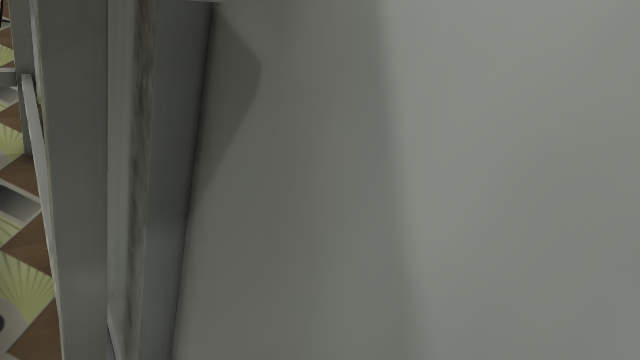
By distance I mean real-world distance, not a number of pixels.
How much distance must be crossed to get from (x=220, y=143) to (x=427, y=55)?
205 mm

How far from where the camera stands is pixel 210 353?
0.417m

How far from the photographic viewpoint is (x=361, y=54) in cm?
20.0

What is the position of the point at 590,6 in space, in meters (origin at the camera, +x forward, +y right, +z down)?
(0.121, 0.062, -0.040)

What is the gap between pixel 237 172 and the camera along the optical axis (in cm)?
32.5

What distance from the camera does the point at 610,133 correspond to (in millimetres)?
120

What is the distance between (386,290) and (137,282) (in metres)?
0.333

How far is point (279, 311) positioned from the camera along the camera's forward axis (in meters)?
0.291

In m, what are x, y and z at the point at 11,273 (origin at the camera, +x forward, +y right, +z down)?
(1.071, -0.632, 0.191)

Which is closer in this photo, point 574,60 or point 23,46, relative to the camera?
point 574,60

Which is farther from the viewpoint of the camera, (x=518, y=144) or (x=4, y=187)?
(x=4, y=187)

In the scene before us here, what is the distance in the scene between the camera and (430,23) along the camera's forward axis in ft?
0.544

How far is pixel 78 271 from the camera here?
1.495 ft

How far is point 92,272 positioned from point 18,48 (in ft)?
3.151

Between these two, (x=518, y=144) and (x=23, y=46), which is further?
(x=23, y=46)

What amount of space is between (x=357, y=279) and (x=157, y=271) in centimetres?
28.6

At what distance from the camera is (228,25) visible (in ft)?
1.026

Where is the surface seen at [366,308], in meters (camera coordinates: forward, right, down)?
(0.215, 0.019, 0.053)

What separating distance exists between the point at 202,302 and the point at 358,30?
293mm

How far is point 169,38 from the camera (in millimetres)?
330

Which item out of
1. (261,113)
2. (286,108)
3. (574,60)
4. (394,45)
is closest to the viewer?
(574,60)

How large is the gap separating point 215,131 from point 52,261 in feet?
1.996

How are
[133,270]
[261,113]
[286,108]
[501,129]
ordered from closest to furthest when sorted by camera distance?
[501,129] < [286,108] < [261,113] < [133,270]
